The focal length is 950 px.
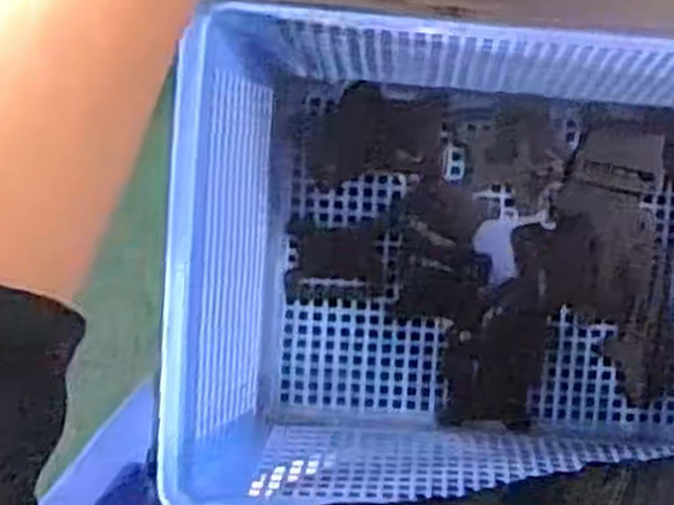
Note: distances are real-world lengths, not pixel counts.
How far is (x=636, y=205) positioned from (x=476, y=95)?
107mm

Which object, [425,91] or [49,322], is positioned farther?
[425,91]

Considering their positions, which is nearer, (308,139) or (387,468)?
(387,468)

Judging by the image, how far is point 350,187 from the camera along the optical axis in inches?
20.72

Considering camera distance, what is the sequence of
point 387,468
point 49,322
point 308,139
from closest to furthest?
1. point 49,322
2. point 387,468
3. point 308,139

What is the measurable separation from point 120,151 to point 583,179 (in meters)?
0.278

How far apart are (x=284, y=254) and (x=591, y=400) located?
189 mm

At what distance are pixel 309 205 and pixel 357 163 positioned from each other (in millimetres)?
35

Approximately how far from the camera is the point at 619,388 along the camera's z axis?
20.36 inches

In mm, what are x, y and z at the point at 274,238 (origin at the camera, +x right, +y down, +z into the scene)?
(-32, -8, 527)

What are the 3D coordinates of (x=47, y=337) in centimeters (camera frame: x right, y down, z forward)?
(-9.1, 2.8, 32.5)

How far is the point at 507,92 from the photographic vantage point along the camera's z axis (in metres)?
0.510

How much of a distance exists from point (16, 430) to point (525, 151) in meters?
0.305

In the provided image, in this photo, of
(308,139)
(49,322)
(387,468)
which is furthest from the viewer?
(308,139)

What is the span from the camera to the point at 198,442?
458 millimetres

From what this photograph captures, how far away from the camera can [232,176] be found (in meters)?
0.479

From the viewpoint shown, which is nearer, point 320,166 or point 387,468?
point 387,468

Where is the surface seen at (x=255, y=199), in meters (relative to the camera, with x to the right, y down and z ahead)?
(-0.041, -0.027, 0.509)

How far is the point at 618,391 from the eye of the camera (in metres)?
0.518

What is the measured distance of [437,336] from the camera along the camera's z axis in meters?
0.528

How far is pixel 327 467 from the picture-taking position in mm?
479

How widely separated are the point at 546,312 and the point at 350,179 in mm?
131

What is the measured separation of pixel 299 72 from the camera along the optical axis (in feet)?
1.679
